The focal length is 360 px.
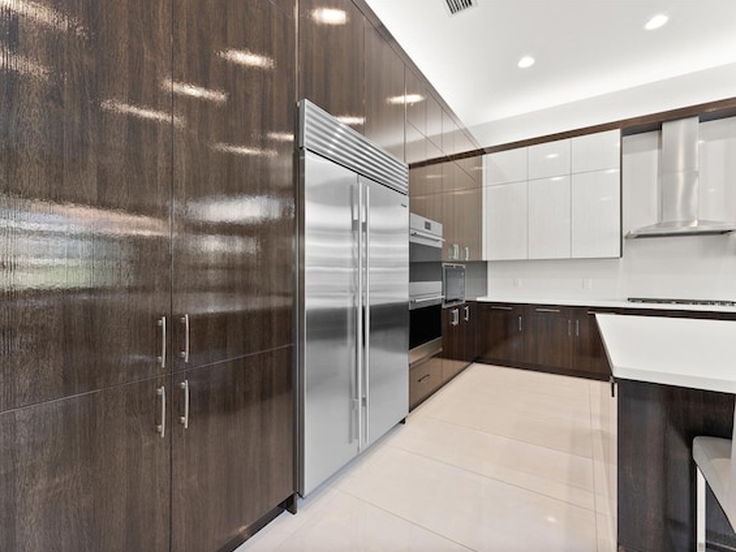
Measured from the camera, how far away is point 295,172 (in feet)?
5.94

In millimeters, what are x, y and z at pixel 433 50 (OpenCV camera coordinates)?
(627, -2189, 3512)

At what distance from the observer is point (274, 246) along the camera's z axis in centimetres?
168

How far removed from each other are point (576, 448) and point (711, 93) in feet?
13.7

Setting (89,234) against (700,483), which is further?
(700,483)

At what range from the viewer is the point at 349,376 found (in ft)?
7.01

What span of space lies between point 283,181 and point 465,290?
10.5 feet

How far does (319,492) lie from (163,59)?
215cm

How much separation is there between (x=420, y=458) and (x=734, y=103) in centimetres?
460

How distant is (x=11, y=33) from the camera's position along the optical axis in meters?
0.88

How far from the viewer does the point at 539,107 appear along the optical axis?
194 inches

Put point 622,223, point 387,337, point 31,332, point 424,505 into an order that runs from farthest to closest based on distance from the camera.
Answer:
point 622,223, point 387,337, point 424,505, point 31,332

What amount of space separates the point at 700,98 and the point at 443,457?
474cm

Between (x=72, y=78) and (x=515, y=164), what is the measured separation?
4797 millimetres

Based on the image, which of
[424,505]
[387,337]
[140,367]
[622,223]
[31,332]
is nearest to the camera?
[31,332]

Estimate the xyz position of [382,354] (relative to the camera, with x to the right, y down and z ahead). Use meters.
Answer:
(0.10, 0.54, 2.47)

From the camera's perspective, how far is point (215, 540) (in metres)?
1.44

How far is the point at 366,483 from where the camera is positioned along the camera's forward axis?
210 cm

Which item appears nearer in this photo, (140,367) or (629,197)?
(140,367)

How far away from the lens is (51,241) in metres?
0.95

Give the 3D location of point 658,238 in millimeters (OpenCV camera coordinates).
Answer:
(3365, -431, 4262)

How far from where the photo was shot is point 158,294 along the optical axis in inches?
47.4
